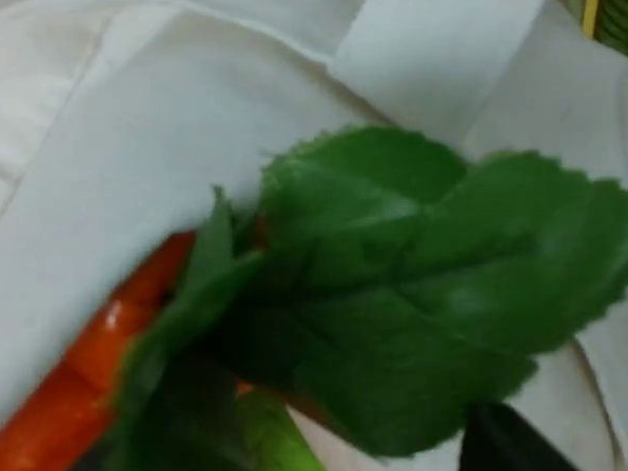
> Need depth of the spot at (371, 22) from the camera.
15.1 centimeters
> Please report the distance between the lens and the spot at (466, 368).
10.8 centimeters
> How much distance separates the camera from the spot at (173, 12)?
17.2 centimeters
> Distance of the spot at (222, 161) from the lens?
14.3 centimeters
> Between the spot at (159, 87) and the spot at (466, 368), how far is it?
7.5 centimeters
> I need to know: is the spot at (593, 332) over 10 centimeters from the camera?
yep
